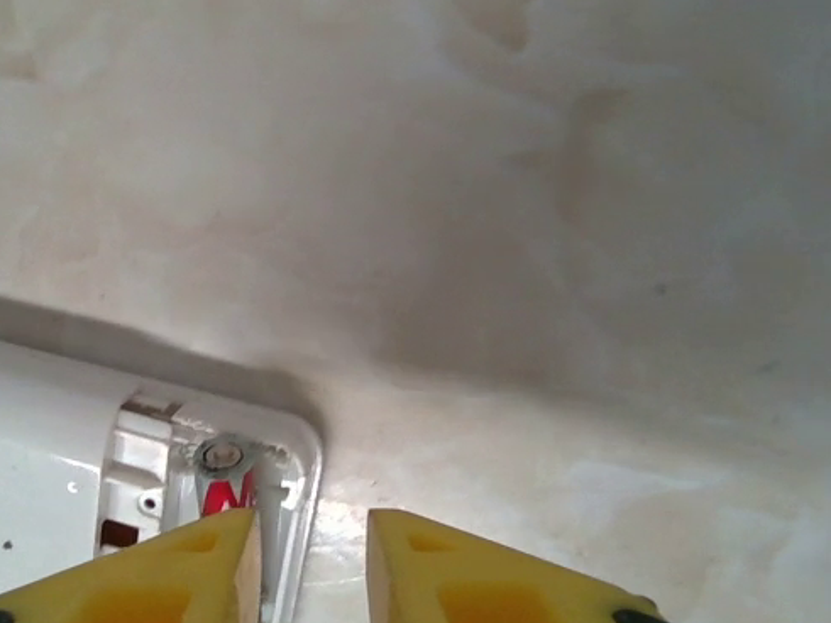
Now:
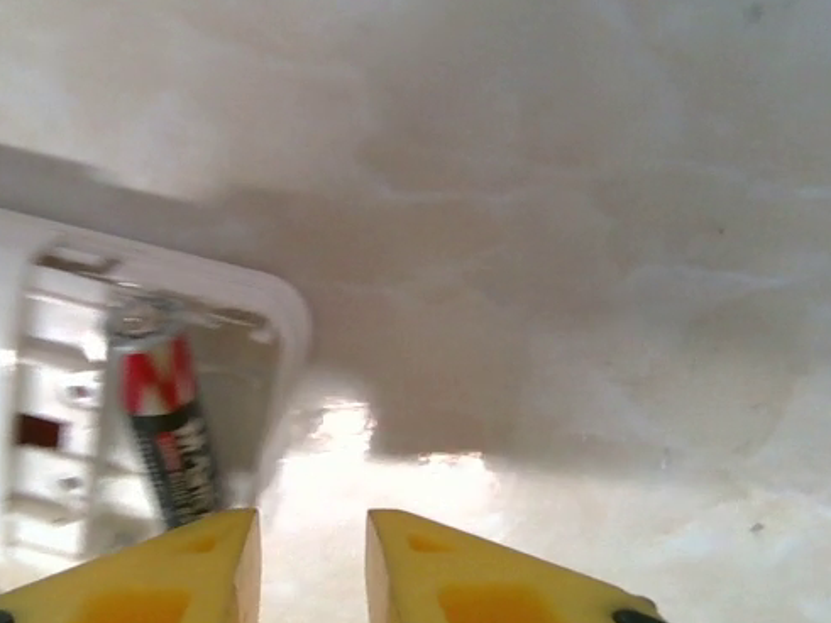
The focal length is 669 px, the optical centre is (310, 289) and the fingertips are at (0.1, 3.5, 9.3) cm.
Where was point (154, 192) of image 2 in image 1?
[217, 358]
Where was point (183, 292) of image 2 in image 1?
[227, 430]
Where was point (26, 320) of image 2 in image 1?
[112, 450]
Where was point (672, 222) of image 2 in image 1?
[604, 430]
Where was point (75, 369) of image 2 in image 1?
[145, 487]
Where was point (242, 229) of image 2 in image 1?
[278, 387]
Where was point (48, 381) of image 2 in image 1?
[126, 496]
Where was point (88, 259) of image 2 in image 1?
[159, 405]
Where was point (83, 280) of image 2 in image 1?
[153, 420]
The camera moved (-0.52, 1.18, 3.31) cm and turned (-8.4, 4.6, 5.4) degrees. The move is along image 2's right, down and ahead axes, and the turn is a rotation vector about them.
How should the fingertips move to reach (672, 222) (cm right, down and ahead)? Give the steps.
Match in image 1: (604, 430)
Lens distortion: small
Without the rotation = (604, 430) rotated by (8.4, -4.6, -5.4) degrees = (545, 303)
Disparity in x = 545 - 672 = -127 px
Pixels from centre = 545 - 310 = 235 px
Depth = (focal length · move right - pixels from centre · move ahead) / disparity = (669 · (-0.52) - 235 · 3.31) / (-127) = (-347.88 - 777.85) / (-127) = -1125.73 / (-127) = 8.9 cm
Right of the camera = (x - centre x) · depth / focal length = (672 - 310) · 8.9 / 669 = 4.8 cm
Down from the camera = (y - centre y) · depth / focal length = (222 - 289) · 8.9 / 669 = -0.9 cm
From the fingertips = (right, down, depth) - fingertips = (4.8, -0.9, 8.9) - (0.1, 3.5, 9.3) = (4.7, -4.4, -0.4) cm
Between the fingers? no
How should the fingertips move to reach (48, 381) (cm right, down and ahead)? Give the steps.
Match in image 1: (126, 496)
Lens distortion: small
Without the rotation = (126, 496) rotated by (8.4, -4.6, -5.4) degrees = (90, 415)
Disparity in x = 90 - 48 = 42 px
Pixels from centre = 90 - 310 = -220 px
Depth = (focal length · move right - pixels from centre · move ahead) / disparity = (669 · (-0.52) - (-220) · 3.31) / 42 = (-347.88 - (-728.2)) / 42 = 380.32 / 42 = 9.1 cm
Right of the camera = (x - centre x) · depth / focal length = (48 - 310) · 9.1 / 669 = -3.6 cm
Down from the camera = (y - centre y) · depth / focal length = (381 - 289) · 9.1 / 669 = 1.3 cm
From the fingertips = (right, down, depth) - fingertips = (-3.6, 1.3, 9.1) - (0.1, 3.5, 9.3) = (-3.7, -2.2, -0.2) cm
Between the fingers? no
